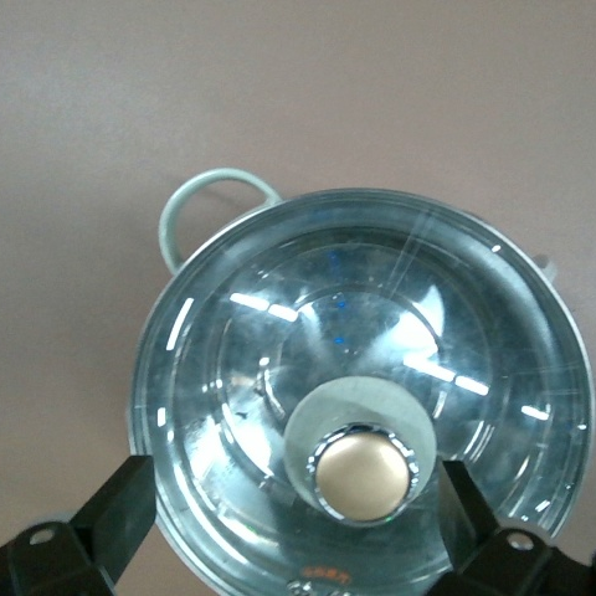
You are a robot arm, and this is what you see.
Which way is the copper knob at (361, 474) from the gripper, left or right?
Compared with the jaws, the copper knob at (361, 474) is off to the right.
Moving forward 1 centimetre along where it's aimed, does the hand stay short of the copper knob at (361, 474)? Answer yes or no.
yes
